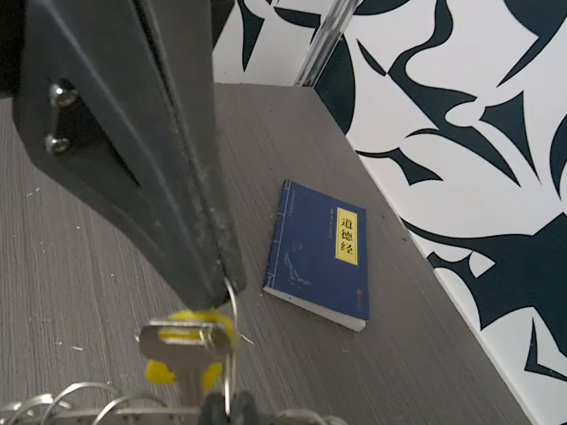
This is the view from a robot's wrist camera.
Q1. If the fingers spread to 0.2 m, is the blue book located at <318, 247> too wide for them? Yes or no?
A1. No

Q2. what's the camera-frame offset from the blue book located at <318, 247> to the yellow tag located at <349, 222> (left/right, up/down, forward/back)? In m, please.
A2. Right by 0.053 m, up by 0.025 m and forward by 0.045 m

